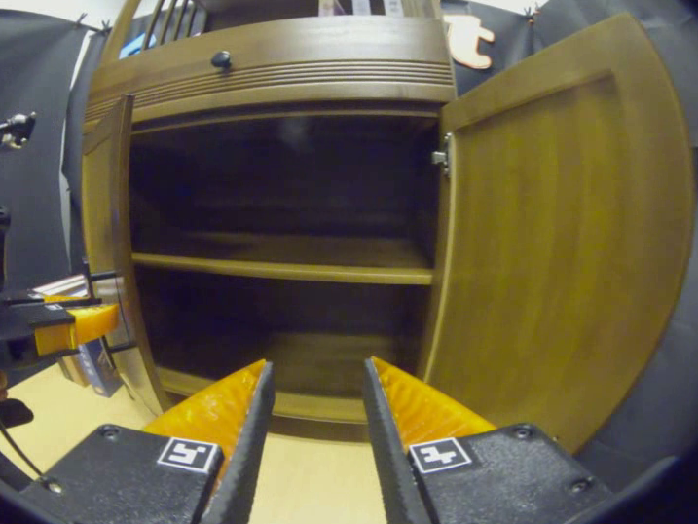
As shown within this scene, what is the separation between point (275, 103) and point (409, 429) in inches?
13.44

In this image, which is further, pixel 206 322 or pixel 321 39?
pixel 206 322

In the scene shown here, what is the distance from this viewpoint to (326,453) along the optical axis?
38.9cm

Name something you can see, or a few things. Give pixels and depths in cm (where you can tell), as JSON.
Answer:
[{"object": "metal hinge", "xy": [439, 158], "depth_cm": 29.5}, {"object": "small dark knob", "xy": [222, 59], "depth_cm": 26.5}, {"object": "light wooden worktop", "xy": [315, 507]}]

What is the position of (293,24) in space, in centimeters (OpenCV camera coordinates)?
(-5.7, -31.9, 26.5)

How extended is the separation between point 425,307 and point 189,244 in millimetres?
380

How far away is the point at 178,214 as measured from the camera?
591 mm

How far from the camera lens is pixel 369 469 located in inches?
13.89

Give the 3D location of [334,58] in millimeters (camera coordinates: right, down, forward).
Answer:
(-10, -250, 273)

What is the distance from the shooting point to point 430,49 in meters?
0.265

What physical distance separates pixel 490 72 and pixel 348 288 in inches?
33.53

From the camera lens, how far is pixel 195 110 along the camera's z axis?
29.1cm

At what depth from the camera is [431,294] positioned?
353 millimetres

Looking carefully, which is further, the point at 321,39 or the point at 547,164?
the point at 321,39

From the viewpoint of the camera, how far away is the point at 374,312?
2.237ft

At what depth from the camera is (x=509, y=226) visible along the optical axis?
0.191m

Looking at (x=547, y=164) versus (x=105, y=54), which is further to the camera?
(x=105, y=54)

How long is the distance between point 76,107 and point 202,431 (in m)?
1.345
